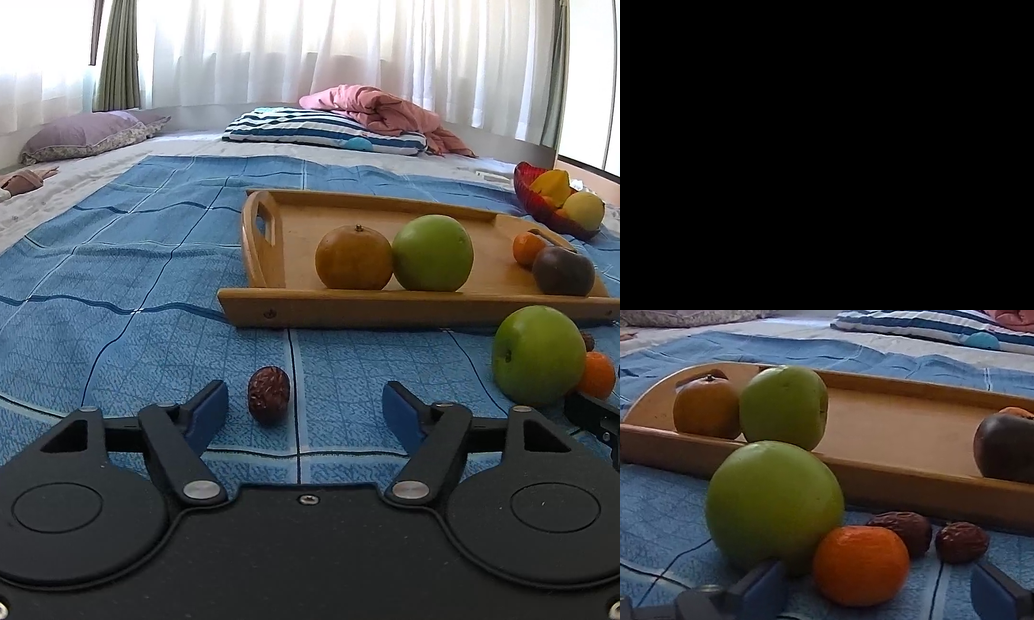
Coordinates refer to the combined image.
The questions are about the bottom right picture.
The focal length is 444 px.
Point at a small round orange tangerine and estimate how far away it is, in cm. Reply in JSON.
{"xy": [861, 566], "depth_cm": 15.7}
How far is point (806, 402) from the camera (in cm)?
26.0
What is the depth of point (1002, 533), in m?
0.234
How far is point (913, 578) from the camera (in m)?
0.186
